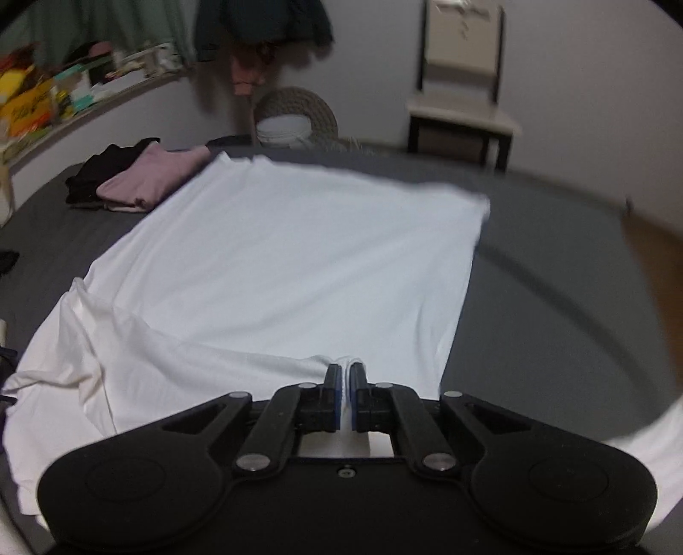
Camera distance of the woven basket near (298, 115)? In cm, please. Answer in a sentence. In this image, the depth of the woven basket near (298, 115) is roughly 137.1 centimeters.
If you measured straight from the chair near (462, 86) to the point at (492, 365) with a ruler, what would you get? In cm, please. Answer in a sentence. Measured point to point, the chair near (462, 86) and the point at (492, 365) are 142.3 centimeters apart.
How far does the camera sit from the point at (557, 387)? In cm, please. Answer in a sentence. Along the camera's viewing axis, the point at (557, 387) is 22.4 centimeters out.
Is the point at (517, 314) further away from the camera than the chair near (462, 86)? nope
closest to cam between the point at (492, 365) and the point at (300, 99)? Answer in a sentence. Of the point at (492, 365) and the point at (300, 99), the shallower in depth is the point at (492, 365).
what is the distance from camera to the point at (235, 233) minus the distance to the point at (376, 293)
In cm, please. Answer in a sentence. From the viewpoint, the point at (235, 233) is farther than the point at (376, 293) by approximately 6.9 centimeters.
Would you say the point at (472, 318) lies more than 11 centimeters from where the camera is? yep
